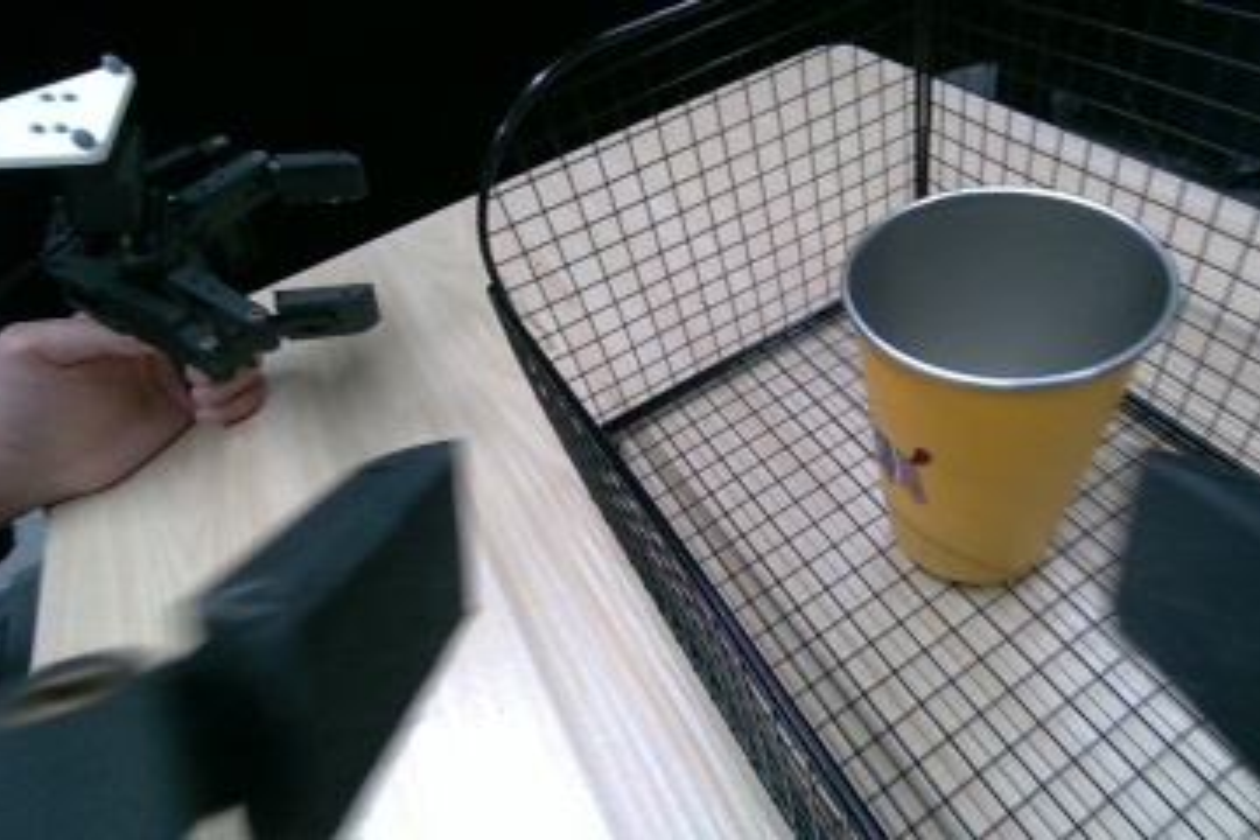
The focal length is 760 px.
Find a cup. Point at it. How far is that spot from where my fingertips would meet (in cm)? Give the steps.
Where the fingertips would meet: at (772, 463), depth ≈ 11.2 cm
Cup: at (1009, 288), depth ≈ 25.1 cm
Ahead = object depth - fingertip depth = 25.1 - 11.2 = 13.9 cm
Right of the fingertips ≈ 8.9 cm
Down from the fingertips ≈ -5.0 cm
Distance = √(ahead² + right² + down²) = √(13.9² + 8.9² + (-5.0)²) = 17.2 cm
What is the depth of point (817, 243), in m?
0.428
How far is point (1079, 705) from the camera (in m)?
0.236
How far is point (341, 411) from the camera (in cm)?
40.5
